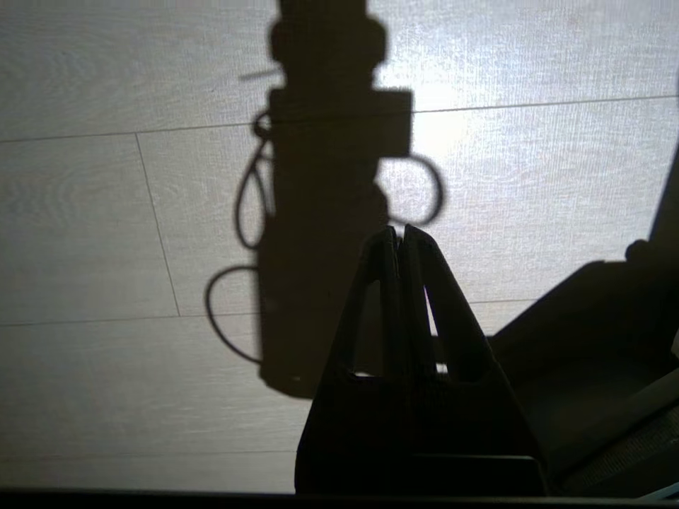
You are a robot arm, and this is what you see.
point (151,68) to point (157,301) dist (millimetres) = 239
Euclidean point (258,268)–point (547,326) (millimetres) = 319
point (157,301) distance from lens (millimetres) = 512
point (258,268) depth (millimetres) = 489
